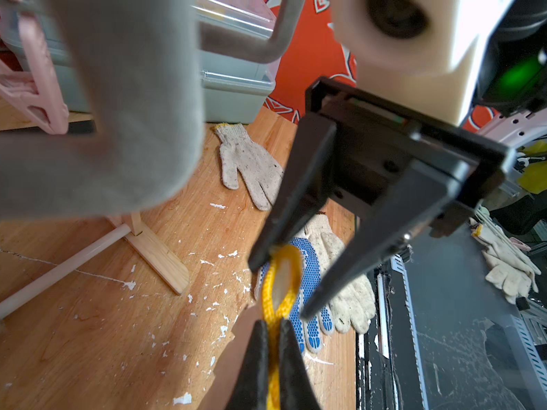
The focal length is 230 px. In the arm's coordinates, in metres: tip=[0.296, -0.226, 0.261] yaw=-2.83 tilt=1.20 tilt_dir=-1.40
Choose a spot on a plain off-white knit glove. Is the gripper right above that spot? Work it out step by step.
Plain off-white knit glove: at (244, 155)
Spot straight below the gripper: (195, 383)
Gap right in the picture ≈ 0.026 m
Gap up in the picture ≈ 0.376 m
Picture right, in the arm's axes = (cos(yaw), sin(yaw)) = (cos(-2.83), sin(-2.83)) = (-0.952, -0.307)
Picture up, in the arm's axes = (-sin(yaw), cos(yaw)) = (0.307, -0.952)
Move = gap right · picture right + gap up · picture up = 0.026 · (-0.952, -0.307) + 0.376 · (0.307, -0.952) = (0.091, -0.366) m
Target = tip + move = (0.296, -0.226) + (0.091, -0.366) = (0.387, -0.592) m
Distance to move = √(0.091² + (-0.366)²) = 0.377 m
Lined up (within 0.02 m)? 0.377 ≥ 0.02, so no
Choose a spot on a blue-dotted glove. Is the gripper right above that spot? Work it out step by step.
Blue-dotted glove: at (308, 335)
Spot straight below the gripper: (195, 383)
Gap right in the picture ≈ 0.154 m
Gap up in the picture ≈ 0.058 m
Picture right, in the arm's axes = (cos(yaw), sin(yaw)) = (cos(-2.83), sin(-2.83)) = (-0.952, -0.307)
Picture up, in the arm's axes = (-sin(yaw), cos(yaw)) = (0.307, -0.952)
Move = gap right · picture right + gap up · picture up = 0.154 · (-0.952, -0.307) + 0.058 · (0.307, -0.952) = (-0.129, -0.102) m
Target = tip + move = (0.296, -0.226) + (-0.129, -0.102) = (0.167, -0.328) m
Distance to move = √((-0.129)² + (-0.102)²) = 0.164 m
Lined up (within 0.02 m)? 0.164 ≥ 0.02, so no
